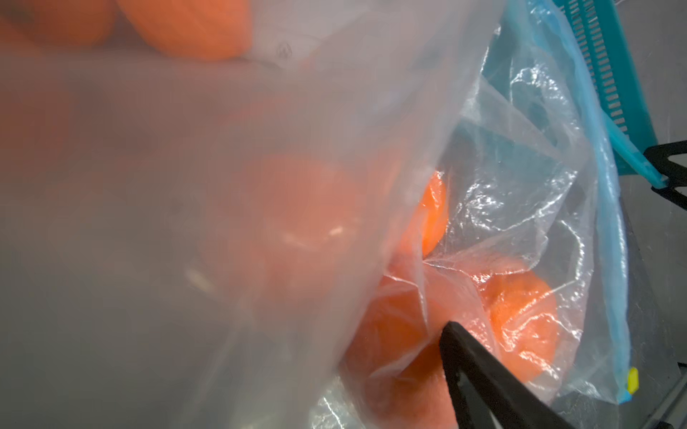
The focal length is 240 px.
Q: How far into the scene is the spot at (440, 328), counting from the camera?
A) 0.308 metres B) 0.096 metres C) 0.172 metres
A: B
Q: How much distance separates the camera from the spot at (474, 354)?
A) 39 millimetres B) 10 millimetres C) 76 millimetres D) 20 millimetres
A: C
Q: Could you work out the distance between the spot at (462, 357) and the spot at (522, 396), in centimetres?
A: 2.0 centimetres
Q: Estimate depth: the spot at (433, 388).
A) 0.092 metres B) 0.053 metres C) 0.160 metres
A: A
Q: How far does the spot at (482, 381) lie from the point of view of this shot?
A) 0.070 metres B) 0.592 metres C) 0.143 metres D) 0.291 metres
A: A
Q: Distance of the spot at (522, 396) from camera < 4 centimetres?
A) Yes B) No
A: B
